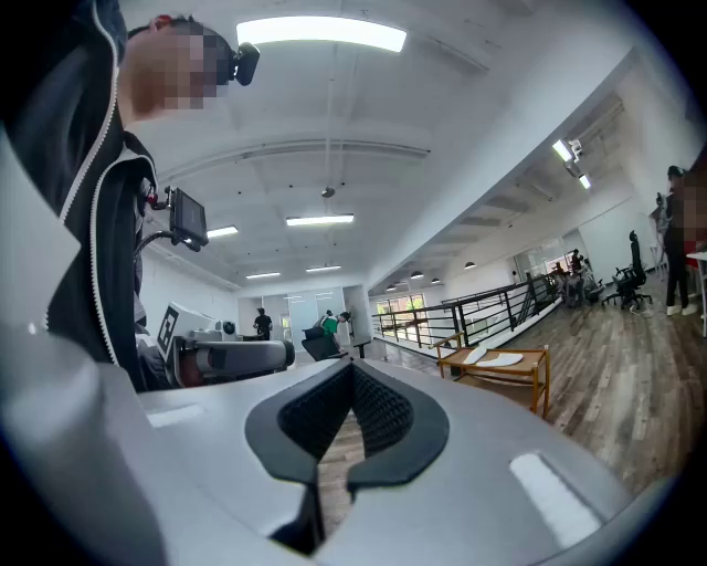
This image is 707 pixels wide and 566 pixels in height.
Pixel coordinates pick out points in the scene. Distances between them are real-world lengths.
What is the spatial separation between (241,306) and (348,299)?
4309 millimetres

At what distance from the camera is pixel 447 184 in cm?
204.4

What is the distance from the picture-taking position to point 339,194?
3.354 metres

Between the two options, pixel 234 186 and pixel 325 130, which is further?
pixel 234 186

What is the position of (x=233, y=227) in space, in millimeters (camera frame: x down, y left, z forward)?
(-833, 2097, 2469)

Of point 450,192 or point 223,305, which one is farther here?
point 223,305

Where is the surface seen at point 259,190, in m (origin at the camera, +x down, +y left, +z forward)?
(-1.627, 1.840, 2.761)

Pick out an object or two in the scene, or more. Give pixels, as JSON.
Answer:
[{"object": "cart", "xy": [530, 383]}, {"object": "slippers", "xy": [506, 358]}]

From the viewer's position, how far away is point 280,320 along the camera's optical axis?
6036 millimetres

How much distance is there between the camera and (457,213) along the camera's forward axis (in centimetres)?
197.8

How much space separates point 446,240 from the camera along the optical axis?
622.3 cm

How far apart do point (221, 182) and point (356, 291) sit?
18.202 ft

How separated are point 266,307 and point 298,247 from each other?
9.098 feet

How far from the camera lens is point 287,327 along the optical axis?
19.767ft

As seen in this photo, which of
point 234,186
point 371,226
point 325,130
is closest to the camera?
point 325,130

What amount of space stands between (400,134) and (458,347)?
8.893ft

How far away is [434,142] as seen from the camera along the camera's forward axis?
201.3cm

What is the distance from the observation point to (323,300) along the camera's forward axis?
6.410 meters
